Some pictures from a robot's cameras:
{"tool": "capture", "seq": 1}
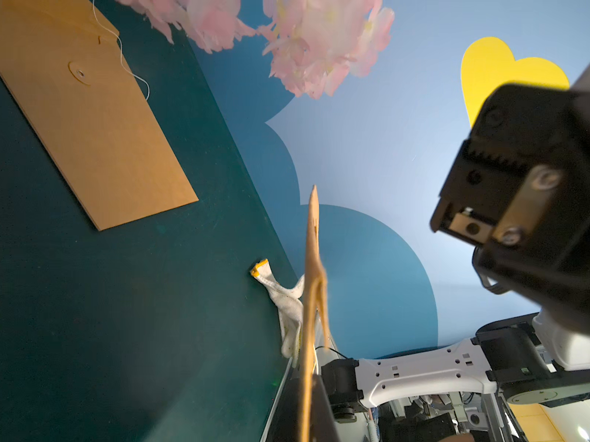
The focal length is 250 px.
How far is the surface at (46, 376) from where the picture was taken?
It's roughly 19.1 cm from the lens.
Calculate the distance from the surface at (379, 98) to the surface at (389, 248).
Roughly 34.1 cm.
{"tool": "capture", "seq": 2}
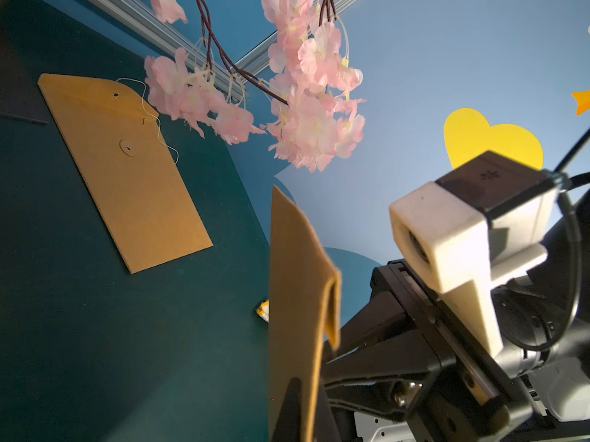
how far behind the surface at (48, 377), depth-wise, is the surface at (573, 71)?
About 29.5 cm further away.
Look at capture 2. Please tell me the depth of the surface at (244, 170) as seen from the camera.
Estimated at 71.3 cm.
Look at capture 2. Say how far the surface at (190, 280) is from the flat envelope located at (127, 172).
Somewhere around 17.3 cm.
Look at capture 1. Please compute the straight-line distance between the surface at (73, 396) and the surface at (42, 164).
I get 19.6 cm.
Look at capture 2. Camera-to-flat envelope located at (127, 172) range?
Depth: 36.8 cm.
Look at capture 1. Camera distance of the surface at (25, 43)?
Estimated at 27.2 cm.
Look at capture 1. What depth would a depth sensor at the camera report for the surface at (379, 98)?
That's 56.7 cm.
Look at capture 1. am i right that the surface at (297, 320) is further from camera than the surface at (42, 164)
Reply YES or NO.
YES.
